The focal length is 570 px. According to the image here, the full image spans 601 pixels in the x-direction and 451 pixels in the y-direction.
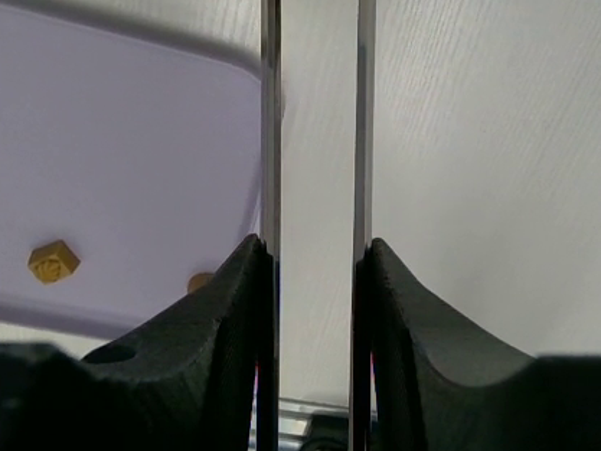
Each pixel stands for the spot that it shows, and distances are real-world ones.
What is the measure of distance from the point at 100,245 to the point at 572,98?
29.8cm

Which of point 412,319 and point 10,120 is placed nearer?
point 412,319

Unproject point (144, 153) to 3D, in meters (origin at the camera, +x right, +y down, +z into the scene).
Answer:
(-0.089, -0.041, 0.324)

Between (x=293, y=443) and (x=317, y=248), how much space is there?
0.687 ft

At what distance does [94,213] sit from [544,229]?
0.932ft

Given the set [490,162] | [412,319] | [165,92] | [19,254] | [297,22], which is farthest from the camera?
[19,254]

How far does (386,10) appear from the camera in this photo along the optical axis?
0.28 m

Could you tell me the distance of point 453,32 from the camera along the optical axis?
283 millimetres

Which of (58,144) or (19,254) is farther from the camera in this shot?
(19,254)

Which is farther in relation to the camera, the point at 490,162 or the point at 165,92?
the point at 490,162

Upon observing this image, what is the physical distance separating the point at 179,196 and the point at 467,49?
7.31 inches

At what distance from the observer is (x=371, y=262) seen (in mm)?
129

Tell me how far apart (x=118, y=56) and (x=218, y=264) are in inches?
5.73

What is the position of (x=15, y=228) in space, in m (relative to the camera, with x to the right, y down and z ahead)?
(-0.176, 0.001, 0.356)

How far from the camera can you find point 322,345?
1.390ft

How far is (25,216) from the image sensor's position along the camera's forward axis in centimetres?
35.1

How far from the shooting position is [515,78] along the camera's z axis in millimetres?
298

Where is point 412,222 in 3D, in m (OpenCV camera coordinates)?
(0.071, -0.002, 0.356)

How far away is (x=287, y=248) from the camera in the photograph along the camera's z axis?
1.209ft

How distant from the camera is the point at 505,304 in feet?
1.31

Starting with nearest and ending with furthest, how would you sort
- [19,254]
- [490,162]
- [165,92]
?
[165,92] < [490,162] < [19,254]

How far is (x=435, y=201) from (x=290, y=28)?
0.14 m

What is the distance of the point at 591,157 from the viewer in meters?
0.33
